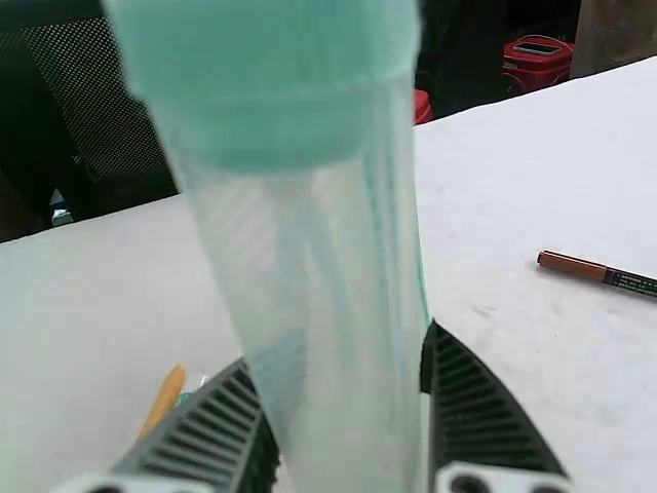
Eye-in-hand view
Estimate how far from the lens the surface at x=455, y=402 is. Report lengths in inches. About 4.4 inches from the camera.
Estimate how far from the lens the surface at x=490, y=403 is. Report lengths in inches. About 4.3 inches from the camera.
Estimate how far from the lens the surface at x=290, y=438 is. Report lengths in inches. About 5.5 inches from the camera.
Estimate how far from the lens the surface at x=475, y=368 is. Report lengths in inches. About 4.8 inches from the camera.
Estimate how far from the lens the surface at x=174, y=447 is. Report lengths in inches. About 4.0 inches from the camera.
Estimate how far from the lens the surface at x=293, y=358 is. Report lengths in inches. About 5.2 inches from the camera.
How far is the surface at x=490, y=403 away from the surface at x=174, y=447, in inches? Roughly 2.8 inches in a straight line.
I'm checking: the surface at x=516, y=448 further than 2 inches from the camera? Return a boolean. true
